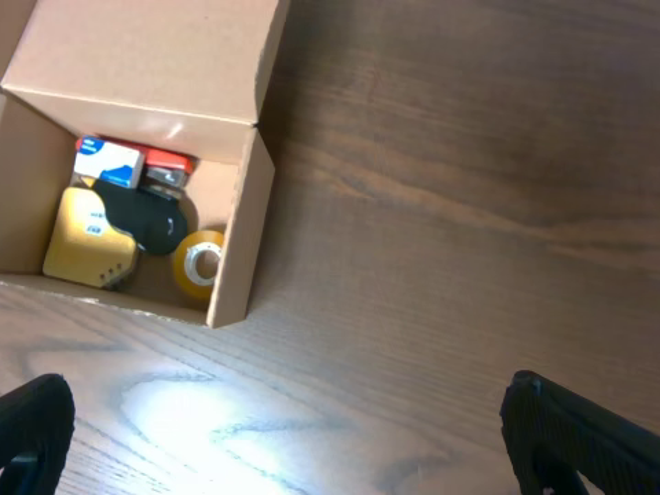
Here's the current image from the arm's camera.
Operator: Along the gripper's pointing direction, how far is the fingertip plane from the yellow roll at <205, 241>?
Robot: Approximately 26.3 cm.
Operator: For alignment with the yellow roll at <205, 241>, what lateral step should the arm take?
Robot: Close to 6.4 cm left.
